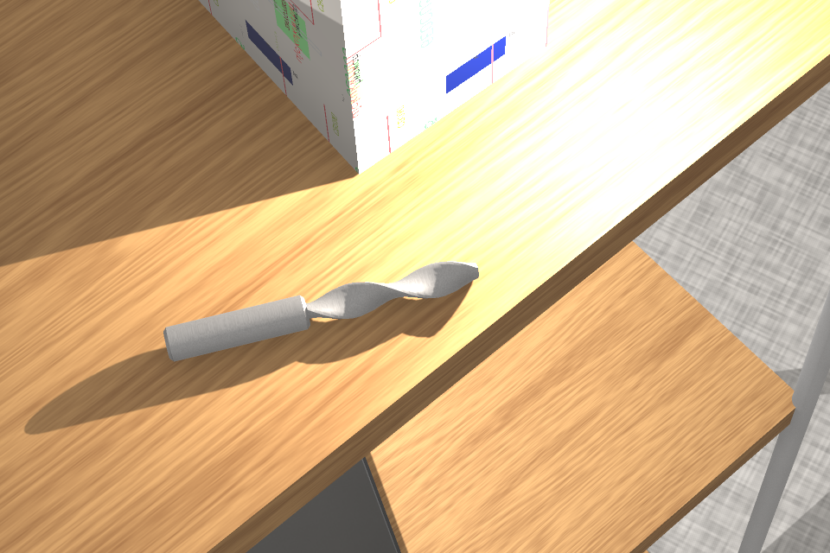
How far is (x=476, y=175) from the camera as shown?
0.50m

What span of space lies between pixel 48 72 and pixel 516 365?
34.7 cm

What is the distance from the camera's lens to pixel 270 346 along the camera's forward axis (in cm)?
48.2

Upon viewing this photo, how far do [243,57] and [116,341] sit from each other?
0.304 feet

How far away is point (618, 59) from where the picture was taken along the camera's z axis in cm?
52.1

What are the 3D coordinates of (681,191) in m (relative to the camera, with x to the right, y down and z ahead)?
(0.073, -0.023, 0.514)

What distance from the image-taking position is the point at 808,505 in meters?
1.14

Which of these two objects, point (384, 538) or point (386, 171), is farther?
point (384, 538)

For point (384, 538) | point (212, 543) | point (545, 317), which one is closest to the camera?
point (212, 543)

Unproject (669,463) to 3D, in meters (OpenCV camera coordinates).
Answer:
(0.108, 0.079, 0.800)

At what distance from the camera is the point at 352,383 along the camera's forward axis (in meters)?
0.48

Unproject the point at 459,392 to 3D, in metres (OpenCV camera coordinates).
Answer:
(0.019, 0.051, 0.819)

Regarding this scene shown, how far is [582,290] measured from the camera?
84.1 centimetres

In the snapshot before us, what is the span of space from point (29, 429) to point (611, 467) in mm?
376

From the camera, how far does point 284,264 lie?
493 mm

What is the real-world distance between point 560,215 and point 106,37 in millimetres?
139

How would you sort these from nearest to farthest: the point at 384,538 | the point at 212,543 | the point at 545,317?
the point at 212,543
the point at 384,538
the point at 545,317

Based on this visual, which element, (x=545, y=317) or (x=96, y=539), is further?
(x=545, y=317)

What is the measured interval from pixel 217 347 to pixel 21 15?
0.12 meters

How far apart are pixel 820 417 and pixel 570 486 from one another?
415mm

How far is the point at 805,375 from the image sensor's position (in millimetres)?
784

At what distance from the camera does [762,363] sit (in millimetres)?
821

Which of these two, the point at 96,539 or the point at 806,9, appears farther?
the point at 806,9
